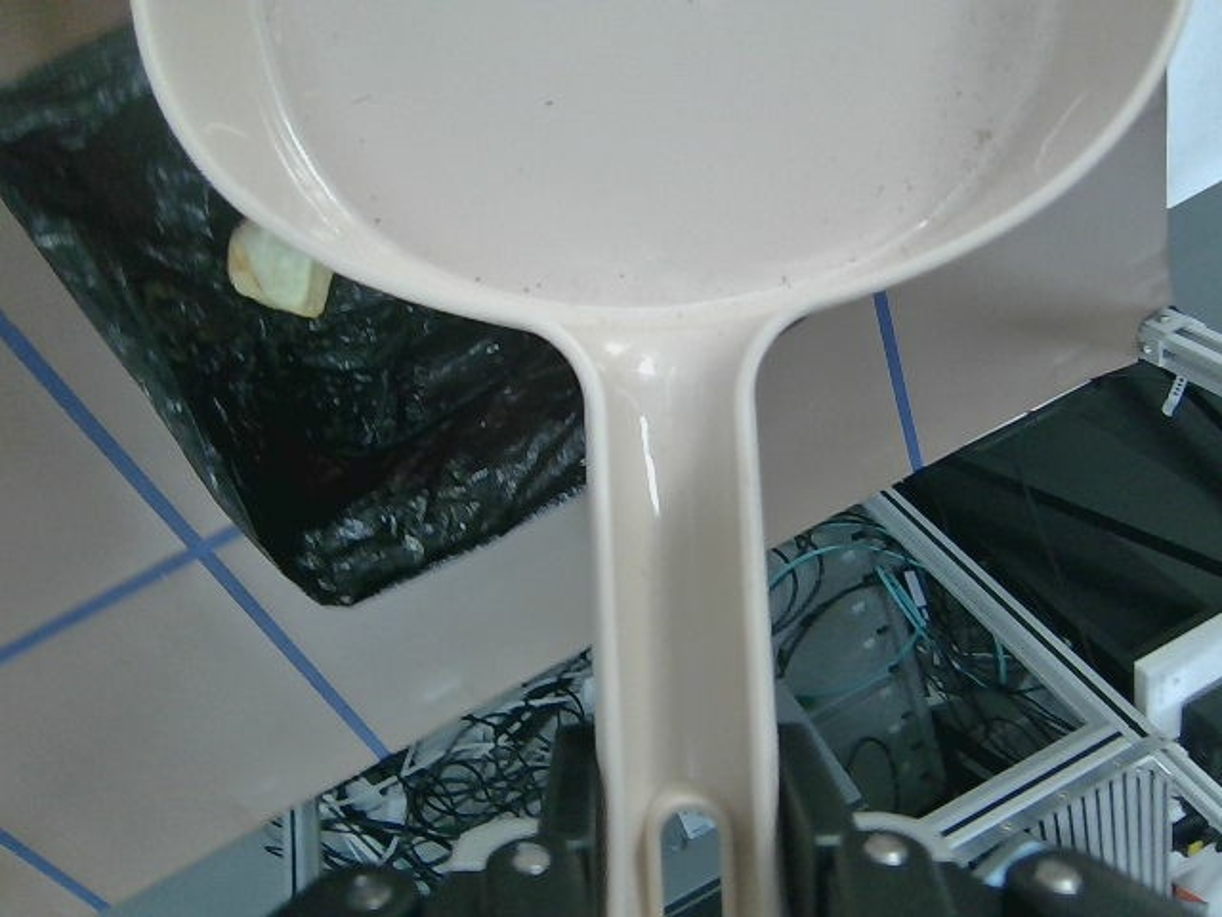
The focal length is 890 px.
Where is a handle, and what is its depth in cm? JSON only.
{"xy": [680, 635], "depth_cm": 14.9}
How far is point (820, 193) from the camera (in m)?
0.205
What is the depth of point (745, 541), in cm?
14.3
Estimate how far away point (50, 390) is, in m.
0.491
